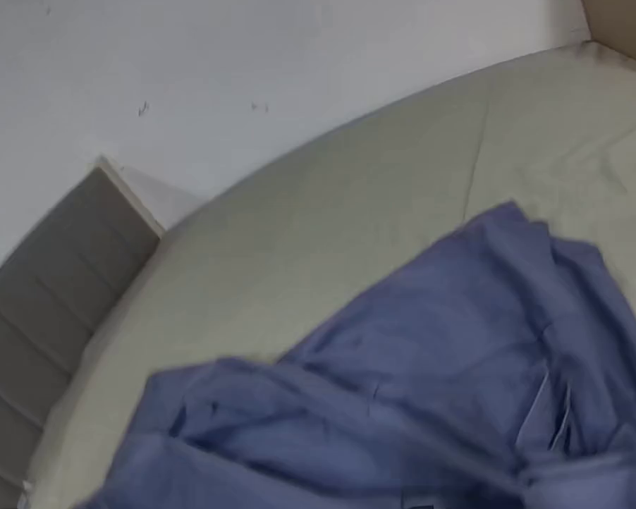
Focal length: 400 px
3D dist the point at [214, 53] to the point at [266, 285]	85 cm
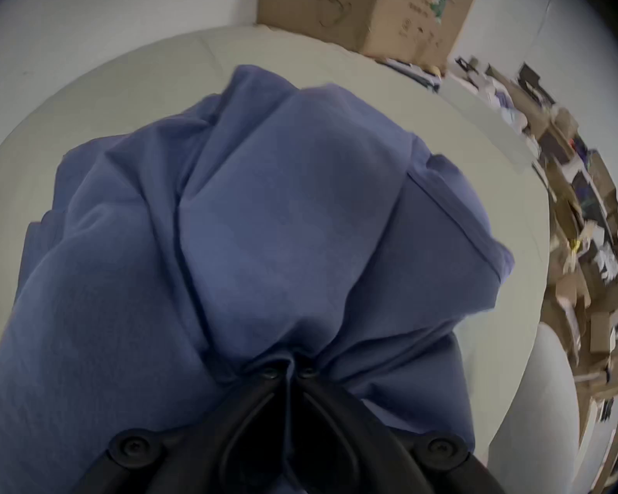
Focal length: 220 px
3D dist the point at [159, 88] to the point at [304, 86]	19 cm
